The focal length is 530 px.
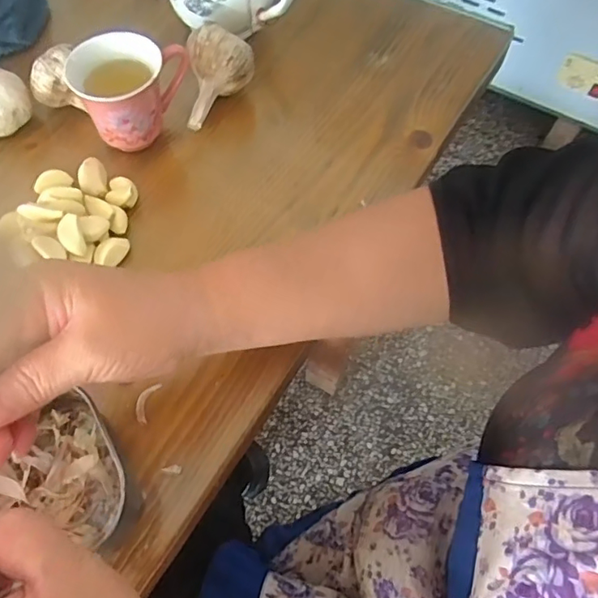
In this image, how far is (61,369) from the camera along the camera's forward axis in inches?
9.13

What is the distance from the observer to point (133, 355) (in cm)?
25.0

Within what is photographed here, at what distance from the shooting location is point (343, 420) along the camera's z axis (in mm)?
1103

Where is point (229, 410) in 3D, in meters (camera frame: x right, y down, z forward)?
(-0.050, 0.077, 0.353)

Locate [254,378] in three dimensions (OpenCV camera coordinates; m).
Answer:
(-0.033, 0.055, 0.360)

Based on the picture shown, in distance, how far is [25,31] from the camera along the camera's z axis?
496mm

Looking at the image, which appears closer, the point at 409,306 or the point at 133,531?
the point at 133,531

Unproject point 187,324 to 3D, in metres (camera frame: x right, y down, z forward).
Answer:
(-0.060, 0.014, 0.274)

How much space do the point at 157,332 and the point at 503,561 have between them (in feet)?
0.657

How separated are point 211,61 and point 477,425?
0.918m

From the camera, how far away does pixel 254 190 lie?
0.438 meters

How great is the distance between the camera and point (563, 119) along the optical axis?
1.389 meters

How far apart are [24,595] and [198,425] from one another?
0.533ft

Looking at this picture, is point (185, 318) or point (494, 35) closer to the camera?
point (185, 318)

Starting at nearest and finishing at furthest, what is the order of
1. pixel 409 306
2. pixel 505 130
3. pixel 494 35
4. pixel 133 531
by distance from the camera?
1. pixel 133 531
2. pixel 409 306
3. pixel 494 35
4. pixel 505 130

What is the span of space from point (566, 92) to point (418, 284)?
120.7 centimetres

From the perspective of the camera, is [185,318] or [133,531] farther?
[133,531]

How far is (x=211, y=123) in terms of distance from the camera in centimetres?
47.3

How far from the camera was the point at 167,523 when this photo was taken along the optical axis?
315 mm

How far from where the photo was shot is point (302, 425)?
1098 millimetres

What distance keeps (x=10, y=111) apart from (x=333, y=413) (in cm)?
84.8

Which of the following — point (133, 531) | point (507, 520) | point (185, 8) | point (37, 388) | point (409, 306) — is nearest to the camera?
point (37, 388)

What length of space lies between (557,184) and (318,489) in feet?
2.786
